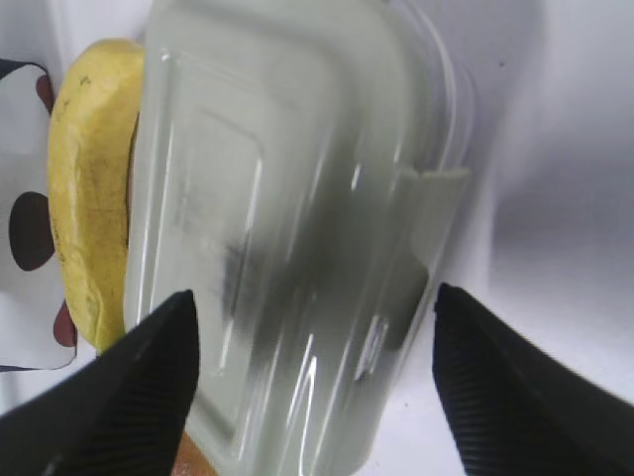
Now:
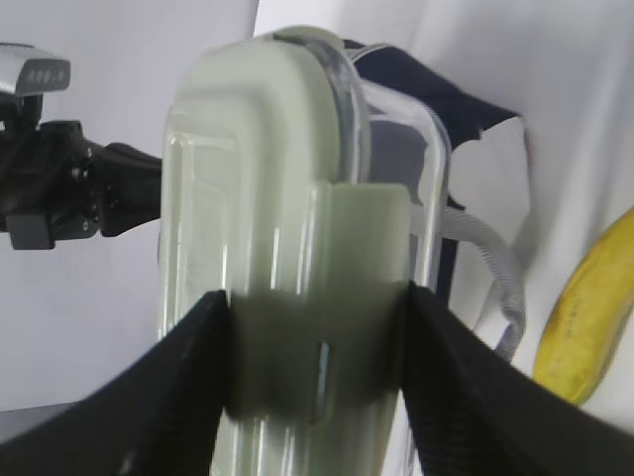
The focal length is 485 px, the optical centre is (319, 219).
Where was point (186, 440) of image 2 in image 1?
on the gripper
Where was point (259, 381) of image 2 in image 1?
moved
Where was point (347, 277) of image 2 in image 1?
moved
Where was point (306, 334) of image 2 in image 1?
moved
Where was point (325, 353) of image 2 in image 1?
moved
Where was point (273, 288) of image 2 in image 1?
moved
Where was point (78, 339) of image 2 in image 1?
out of view
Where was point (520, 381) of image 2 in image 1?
on the gripper
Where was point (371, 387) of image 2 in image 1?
moved
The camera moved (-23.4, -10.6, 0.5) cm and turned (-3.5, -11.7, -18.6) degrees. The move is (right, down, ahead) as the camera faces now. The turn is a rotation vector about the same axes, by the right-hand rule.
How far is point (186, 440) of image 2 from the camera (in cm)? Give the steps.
Same point in image 1: it moves with the camera, so can't triangulate
Depth by eye ≈ 8.4 cm
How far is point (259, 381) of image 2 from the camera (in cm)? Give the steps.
Same point in image 1: it moved, so can't triangulate
Depth by eye ≈ 10.5 cm
